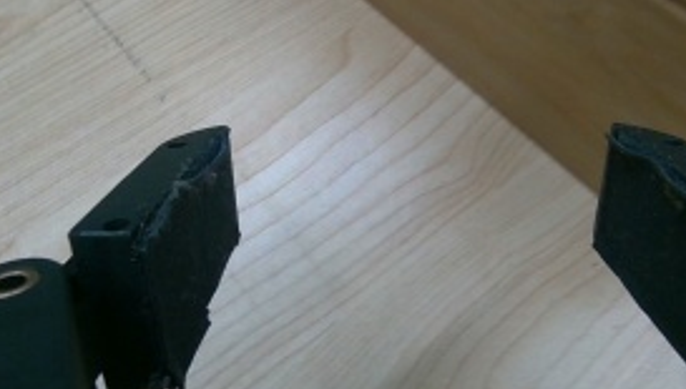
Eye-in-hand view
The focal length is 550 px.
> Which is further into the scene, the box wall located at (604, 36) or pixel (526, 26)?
pixel (526, 26)
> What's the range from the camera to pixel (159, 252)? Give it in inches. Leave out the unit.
3.0
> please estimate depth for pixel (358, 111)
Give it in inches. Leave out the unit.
7.5
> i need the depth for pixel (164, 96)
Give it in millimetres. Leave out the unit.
200
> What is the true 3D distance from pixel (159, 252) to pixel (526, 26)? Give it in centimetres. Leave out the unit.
12.3
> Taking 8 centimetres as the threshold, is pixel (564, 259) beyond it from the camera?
yep
